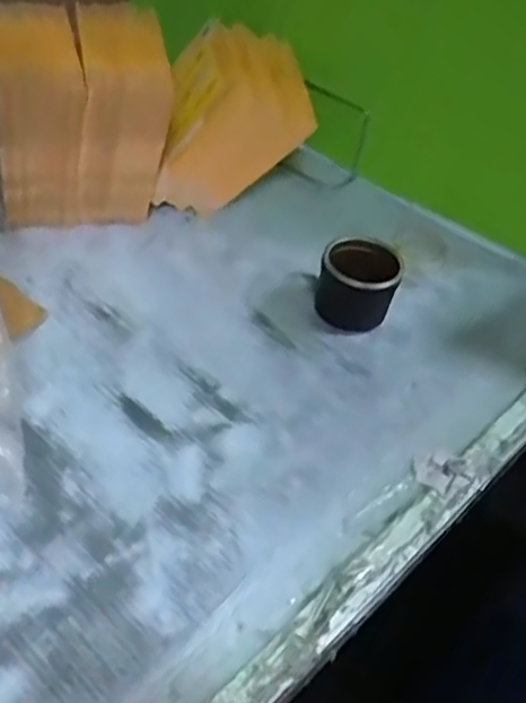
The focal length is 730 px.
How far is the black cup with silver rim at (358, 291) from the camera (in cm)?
61.8
